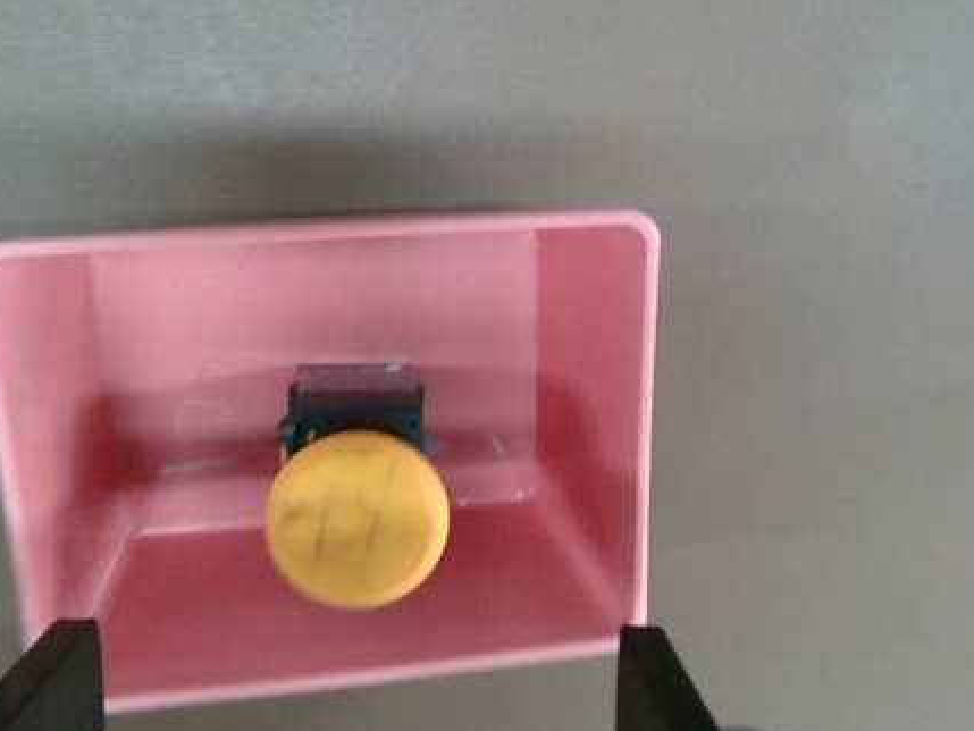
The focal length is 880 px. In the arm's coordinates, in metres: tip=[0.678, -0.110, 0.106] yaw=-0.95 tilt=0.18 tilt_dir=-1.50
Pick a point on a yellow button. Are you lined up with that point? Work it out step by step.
Yellow button: at (357, 505)
Going straight down, the gripper lands at: (357, 586)
Offset right in the picture: about 0.001 m
Offset up in the picture: about 0.018 m
Picture right, in the arm's axes = (cos(yaw), sin(yaw)) = (cos(-0.95), sin(-0.95)) = (0.582, -0.813)
Picture up, in the arm's axes = (-sin(yaw), cos(yaw)) = (0.813, 0.582)
Move = offset right * picture right + offset up * picture up = 0.001 * (0.582, -0.813) + 0.018 * (0.813, 0.582) = (0.015, 0.010) m
Target = tip + move = (0.678, -0.110) + (0.015, 0.010) = (0.693, -0.100) m
Distance to move = sqrt(0.015^2 + 0.010^2) = 0.018 m
Lined up (within 0.02 m)? 0.018 < 0.02, so yes
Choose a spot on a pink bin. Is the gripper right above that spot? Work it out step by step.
Pink bin: at (139, 357)
Going straight down, the gripper lands at: (357, 586)
Offset right in the picture: about -0.054 m
Offset up in the picture: about 0.033 m
Picture right, in the arm's axes = (cos(yaw), sin(yaw)) = (cos(-0.95), sin(-0.95)) = (0.582, -0.813)
Picture up, in the arm's axes = (-sin(yaw), cos(yaw)) = (0.813, 0.582)
Move = offset right * picture right + offset up * picture up = -0.054 * (0.582, -0.813) + 0.033 * (0.813, 0.582) = (-0.005, 0.063) m
Target = tip + move = (0.678, -0.110) + (-0.005, 0.063) = (0.673, -0.047) m
Distance to move = sqrt((-0.005)^2 + 0.063^2) = 0.063 m
Lined up (within 0.02 m)? 0.063 >= 0.02, so no
